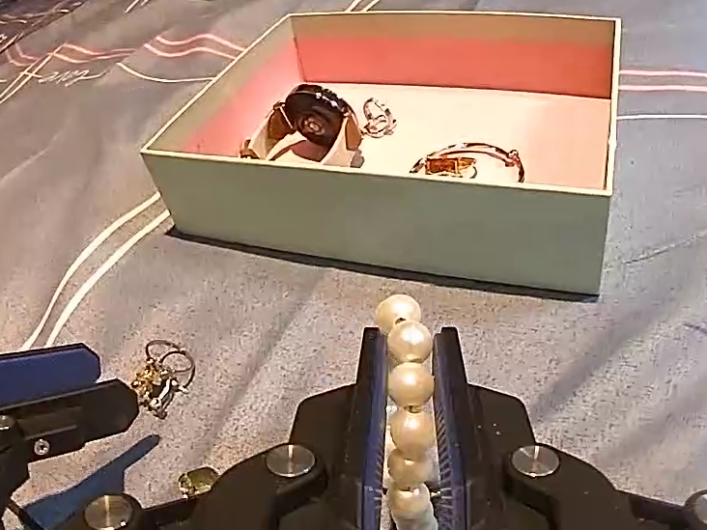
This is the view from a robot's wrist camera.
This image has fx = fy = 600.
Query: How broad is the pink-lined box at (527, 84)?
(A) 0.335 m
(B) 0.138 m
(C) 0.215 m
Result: C
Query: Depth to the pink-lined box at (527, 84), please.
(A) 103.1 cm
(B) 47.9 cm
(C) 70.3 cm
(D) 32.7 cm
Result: D
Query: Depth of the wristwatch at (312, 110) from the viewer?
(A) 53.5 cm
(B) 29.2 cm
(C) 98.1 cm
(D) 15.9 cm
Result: B
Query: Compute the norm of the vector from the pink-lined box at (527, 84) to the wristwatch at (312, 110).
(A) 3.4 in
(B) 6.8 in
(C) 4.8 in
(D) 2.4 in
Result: C
